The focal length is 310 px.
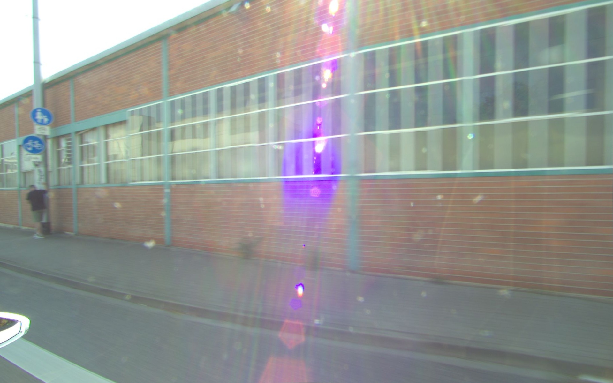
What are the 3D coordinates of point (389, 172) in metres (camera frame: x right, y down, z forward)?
(1.47, -0.43, 5.61)

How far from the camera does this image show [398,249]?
491 centimetres

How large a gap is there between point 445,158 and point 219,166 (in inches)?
181

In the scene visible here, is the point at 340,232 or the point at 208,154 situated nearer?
the point at 340,232

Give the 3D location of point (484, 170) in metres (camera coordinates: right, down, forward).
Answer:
(2.65, -0.38, 4.66)

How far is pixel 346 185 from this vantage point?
17.3ft

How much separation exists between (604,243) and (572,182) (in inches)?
31.4

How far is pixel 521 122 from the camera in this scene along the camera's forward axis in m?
4.21

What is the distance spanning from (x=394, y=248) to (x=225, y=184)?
379cm

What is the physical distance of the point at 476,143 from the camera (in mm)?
4571

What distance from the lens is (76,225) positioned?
1049cm

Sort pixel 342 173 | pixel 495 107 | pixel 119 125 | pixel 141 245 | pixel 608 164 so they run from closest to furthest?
pixel 608 164 → pixel 495 107 → pixel 342 173 → pixel 141 245 → pixel 119 125

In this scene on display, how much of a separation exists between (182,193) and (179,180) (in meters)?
0.31

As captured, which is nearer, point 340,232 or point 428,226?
point 428,226

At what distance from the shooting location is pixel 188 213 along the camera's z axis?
7436mm

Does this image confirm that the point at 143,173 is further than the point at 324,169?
Yes

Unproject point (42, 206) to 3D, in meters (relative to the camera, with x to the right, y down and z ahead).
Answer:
(-8.62, 0.30, 10.23)

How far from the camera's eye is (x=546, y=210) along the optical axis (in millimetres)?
4111

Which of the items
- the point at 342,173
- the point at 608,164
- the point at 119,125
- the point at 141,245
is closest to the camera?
the point at 608,164

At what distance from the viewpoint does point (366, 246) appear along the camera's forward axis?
512 cm

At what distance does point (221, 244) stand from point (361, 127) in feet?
12.7

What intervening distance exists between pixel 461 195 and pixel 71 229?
12.1m

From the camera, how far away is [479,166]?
4773 millimetres
